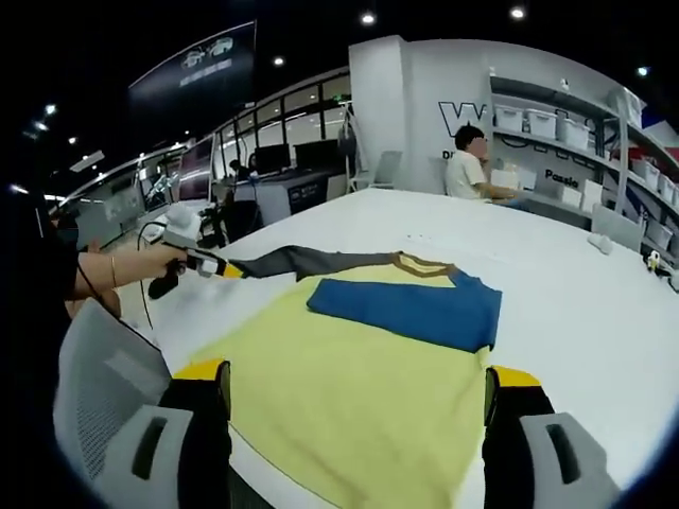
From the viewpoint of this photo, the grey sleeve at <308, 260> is 19 in away.
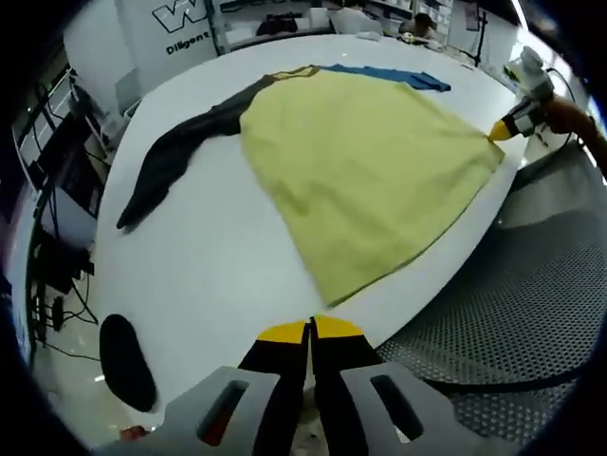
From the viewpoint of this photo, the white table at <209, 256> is 6 in away.
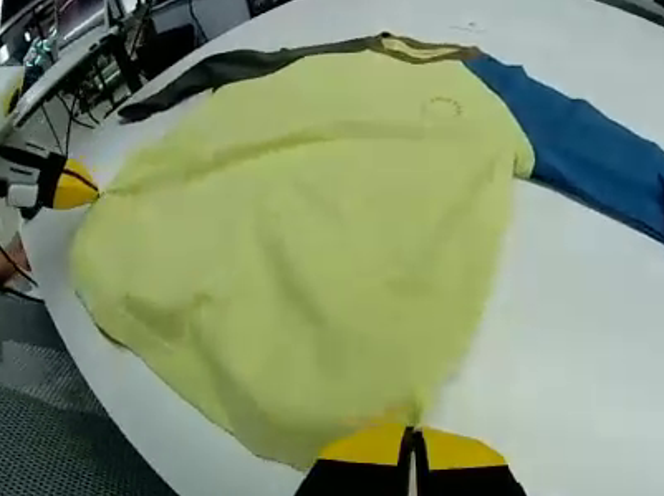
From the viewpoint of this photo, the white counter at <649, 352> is 5 in away.
